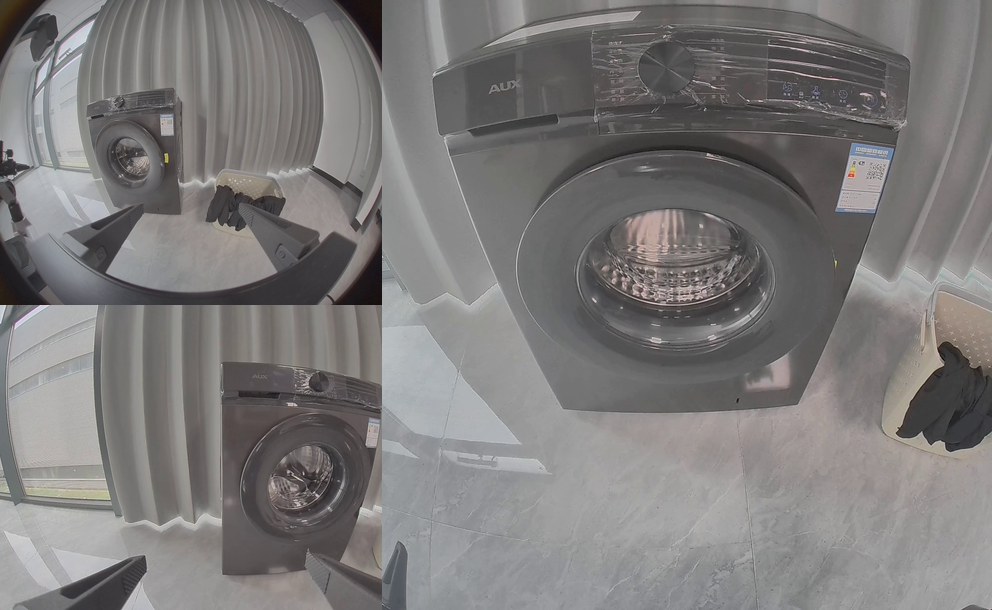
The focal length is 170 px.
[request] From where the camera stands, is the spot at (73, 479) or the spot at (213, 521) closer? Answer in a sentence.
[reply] I'd say the spot at (213, 521).
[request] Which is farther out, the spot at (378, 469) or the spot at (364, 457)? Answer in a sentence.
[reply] The spot at (378, 469) is deeper.
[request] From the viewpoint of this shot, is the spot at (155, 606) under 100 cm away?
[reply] Yes.
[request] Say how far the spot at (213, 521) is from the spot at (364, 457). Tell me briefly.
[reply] 92.7 cm
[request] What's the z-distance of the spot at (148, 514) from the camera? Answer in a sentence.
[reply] It's about 111.6 cm away.
